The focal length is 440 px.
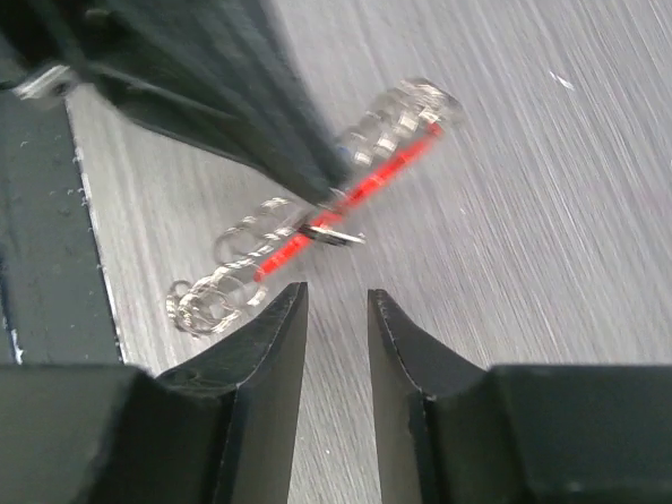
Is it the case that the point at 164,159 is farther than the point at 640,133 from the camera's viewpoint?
No

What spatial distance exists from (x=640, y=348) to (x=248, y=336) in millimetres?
330

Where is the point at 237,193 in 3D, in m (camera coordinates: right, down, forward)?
(-0.069, -0.041, 0.310)

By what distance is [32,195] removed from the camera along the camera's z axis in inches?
11.57

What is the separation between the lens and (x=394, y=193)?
32.1 centimetres

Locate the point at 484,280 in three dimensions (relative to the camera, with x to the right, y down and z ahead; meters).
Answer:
(0.107, 0.020, 0.316)

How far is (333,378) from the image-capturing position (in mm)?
292

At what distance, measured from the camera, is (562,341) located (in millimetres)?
313

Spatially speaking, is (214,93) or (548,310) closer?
(214,93)

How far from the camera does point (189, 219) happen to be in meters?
0.303

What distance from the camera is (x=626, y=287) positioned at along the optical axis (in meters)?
0.326

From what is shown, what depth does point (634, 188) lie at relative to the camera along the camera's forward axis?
34.3 centimetres

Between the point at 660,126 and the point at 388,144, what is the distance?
32.5 cm

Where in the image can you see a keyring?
[298, 244]

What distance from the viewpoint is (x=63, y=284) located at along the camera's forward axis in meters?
0.286

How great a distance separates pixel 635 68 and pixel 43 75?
427 mm

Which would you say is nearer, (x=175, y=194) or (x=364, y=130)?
(x=364, y=130)

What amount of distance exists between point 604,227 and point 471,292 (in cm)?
12.2

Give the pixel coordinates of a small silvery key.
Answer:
(339, 237)
